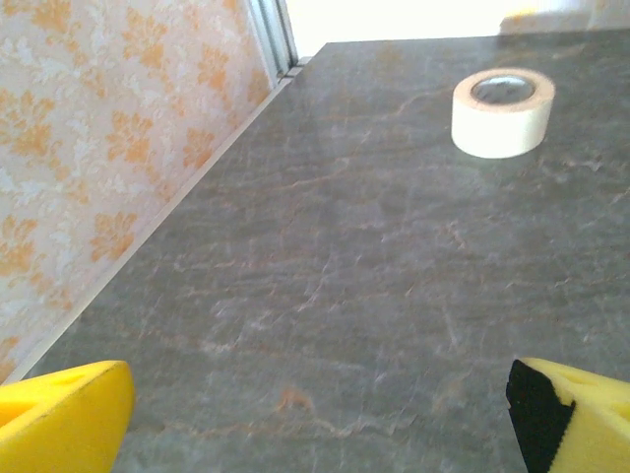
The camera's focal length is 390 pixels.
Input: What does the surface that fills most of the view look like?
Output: Dark grey with marble-like veins
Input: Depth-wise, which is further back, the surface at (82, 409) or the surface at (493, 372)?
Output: The surface at (493, 372).
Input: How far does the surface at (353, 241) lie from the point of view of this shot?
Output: 25.9 cm.
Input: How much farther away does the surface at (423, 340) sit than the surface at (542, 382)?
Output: 12.2 cm.
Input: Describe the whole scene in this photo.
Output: A roll of pale tape sits toward the upper right of a dark grey, marble-patterned surface that is otherwise mostly bare. Yellow gripper fingers, one with a black inner pad showing, poke in at the lower left and lower right corners. Along the left is a pale wall covering with an orange floral pattern, and there is a bright area at the top.
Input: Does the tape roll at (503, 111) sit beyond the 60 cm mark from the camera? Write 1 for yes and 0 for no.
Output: 0
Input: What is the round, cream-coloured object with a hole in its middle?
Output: A roll of tape
